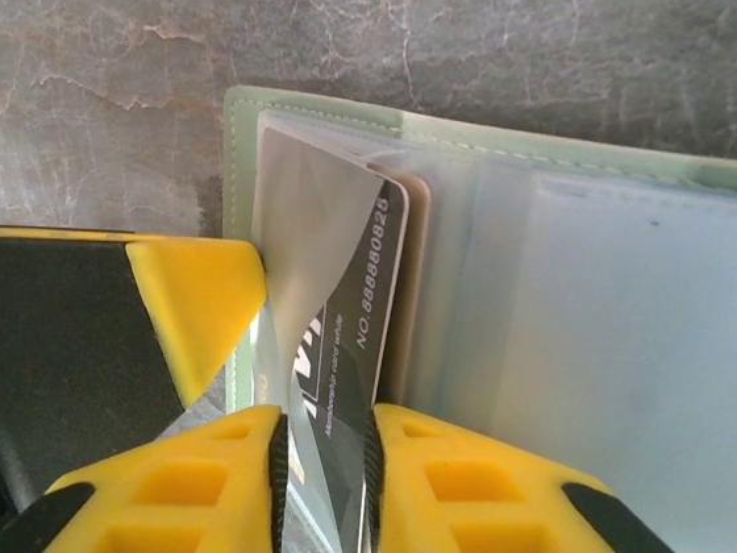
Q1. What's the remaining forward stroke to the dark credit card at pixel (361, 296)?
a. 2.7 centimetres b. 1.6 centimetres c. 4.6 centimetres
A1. b

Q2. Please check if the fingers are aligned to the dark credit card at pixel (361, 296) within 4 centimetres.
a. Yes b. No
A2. a

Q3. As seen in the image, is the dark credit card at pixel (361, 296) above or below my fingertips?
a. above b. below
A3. a

